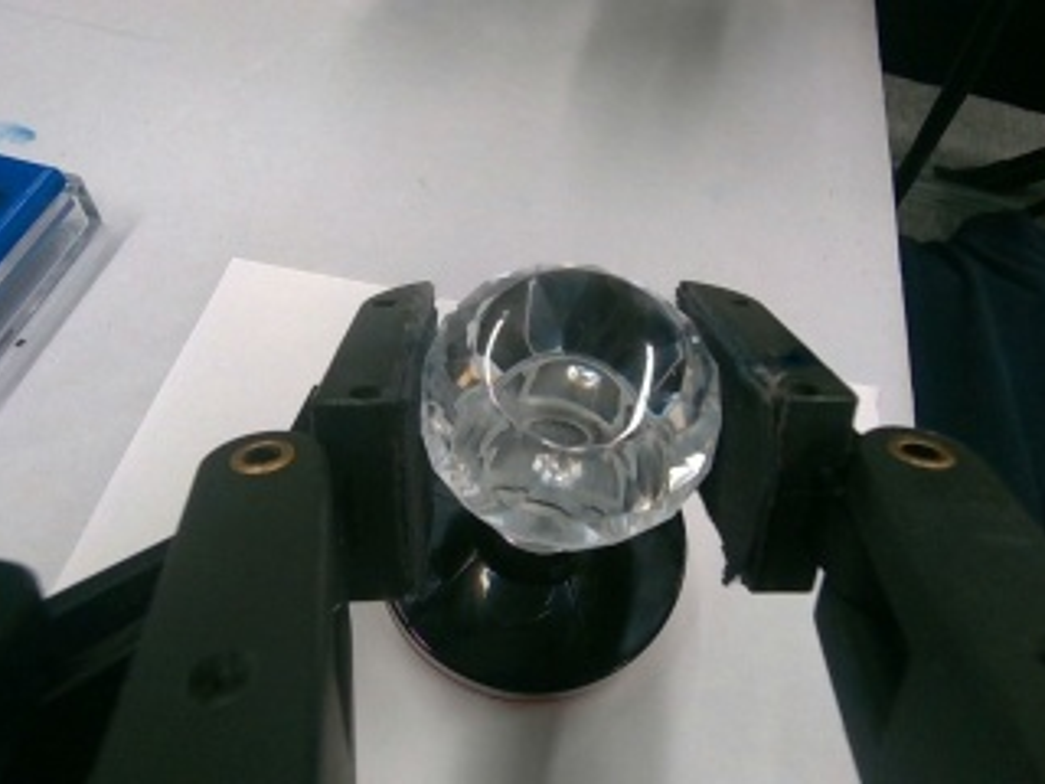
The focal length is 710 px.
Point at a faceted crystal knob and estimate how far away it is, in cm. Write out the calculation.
Position in the image: (569, 370)
Edge pixels: (426, 409), (720, 409)
Apparent span = 720 - 426 = 294 px
True span ≈ 3.5 cm
Depth = focal length * true span / apparent span = 710 * 3.5 / 294 = 8.5 cm
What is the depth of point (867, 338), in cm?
17.1
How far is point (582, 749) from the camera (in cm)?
11.8
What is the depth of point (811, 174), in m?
0.199
